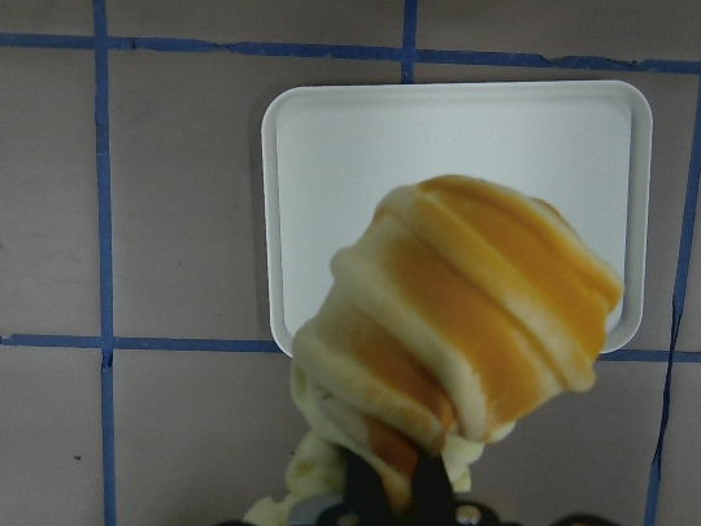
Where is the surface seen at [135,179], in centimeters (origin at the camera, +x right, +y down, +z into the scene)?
(-17.2, -6.6, 48.0)

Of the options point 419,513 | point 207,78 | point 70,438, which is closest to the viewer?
point 419,513

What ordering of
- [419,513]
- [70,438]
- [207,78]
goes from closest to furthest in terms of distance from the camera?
[419,513], [207,78], [70,438]

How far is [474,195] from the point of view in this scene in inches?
5.44

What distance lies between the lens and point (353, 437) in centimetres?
13.4

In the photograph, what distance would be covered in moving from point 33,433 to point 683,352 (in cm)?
56.1

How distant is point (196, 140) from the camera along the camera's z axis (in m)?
0.476

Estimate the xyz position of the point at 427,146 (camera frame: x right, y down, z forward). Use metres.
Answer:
(0.062, -0.093, 0.481)

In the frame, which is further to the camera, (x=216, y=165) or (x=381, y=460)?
(x=216, y=165)

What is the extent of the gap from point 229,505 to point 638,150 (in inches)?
17.97

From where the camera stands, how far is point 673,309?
513 millimetres

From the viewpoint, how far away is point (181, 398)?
51.4 centimetres

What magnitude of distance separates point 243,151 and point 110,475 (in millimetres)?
303

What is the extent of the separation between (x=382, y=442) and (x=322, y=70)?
0.388 m

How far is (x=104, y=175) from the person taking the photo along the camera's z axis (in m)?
0.479

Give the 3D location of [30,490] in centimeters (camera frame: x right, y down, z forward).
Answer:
(-27.9, 19.8, 52.6)

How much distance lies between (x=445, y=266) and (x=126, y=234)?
16.13 inches

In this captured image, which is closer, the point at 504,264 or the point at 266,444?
the point at 504,264

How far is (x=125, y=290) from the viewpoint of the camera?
496 mm

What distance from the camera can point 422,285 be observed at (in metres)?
0.132

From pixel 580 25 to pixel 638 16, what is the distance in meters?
0.045

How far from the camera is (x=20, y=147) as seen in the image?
473mm
